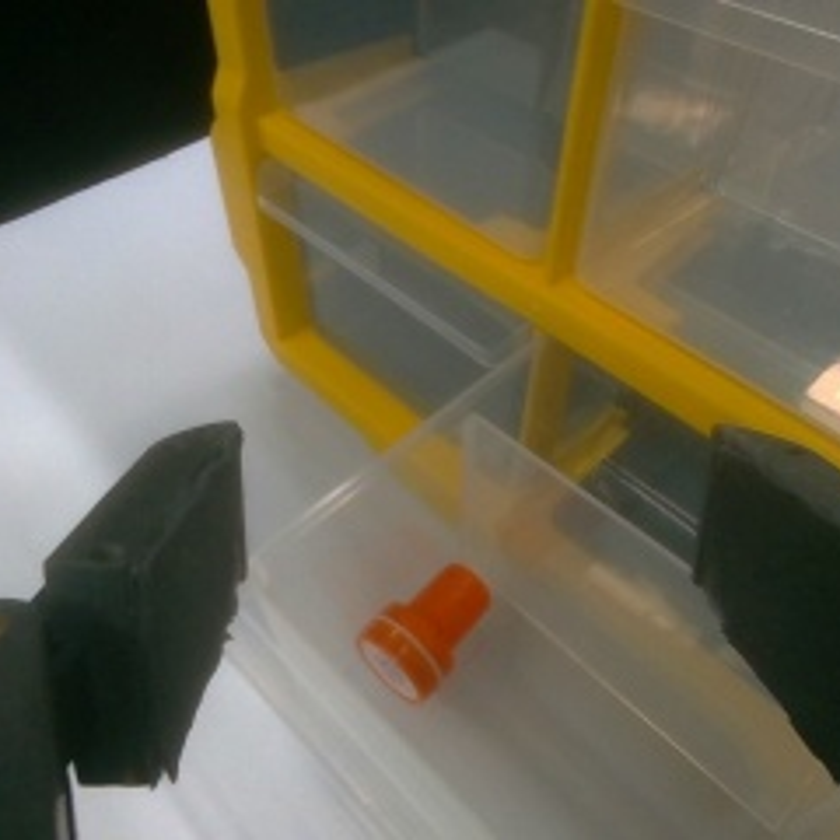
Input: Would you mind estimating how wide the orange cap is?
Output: 1 inch.
